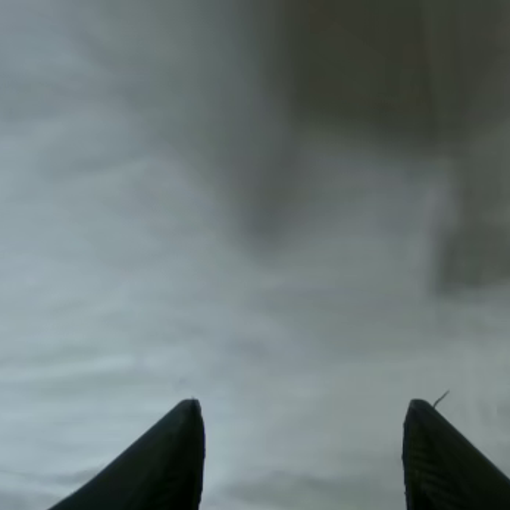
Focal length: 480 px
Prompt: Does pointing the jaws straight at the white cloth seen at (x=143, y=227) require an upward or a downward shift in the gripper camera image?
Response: up

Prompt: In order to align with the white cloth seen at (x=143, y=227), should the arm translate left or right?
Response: left

